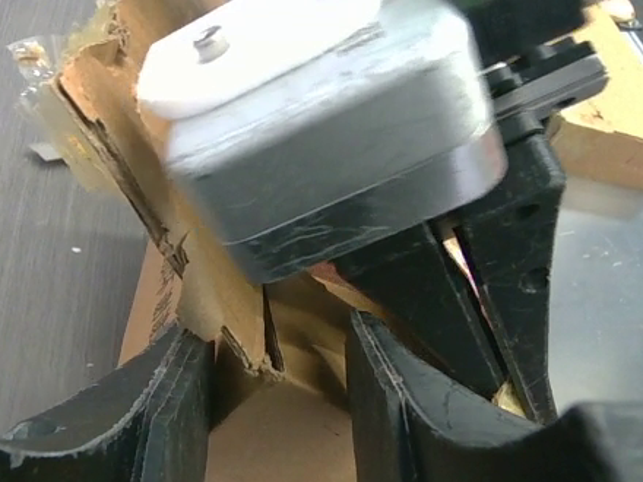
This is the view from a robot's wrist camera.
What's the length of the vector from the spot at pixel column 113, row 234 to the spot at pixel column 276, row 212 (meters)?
It's about 0.329 m.
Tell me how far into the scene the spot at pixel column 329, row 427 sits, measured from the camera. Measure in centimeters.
Depth: 13.6 cm.
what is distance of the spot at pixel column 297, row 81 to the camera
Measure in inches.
2.8 in.
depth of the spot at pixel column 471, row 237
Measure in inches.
Estimated at 5.0 in.
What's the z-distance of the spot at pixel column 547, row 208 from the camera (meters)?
The spot at pixel column 547, row 208 sits about 0.124 m away.
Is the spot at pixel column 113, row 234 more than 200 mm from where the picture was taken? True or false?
true
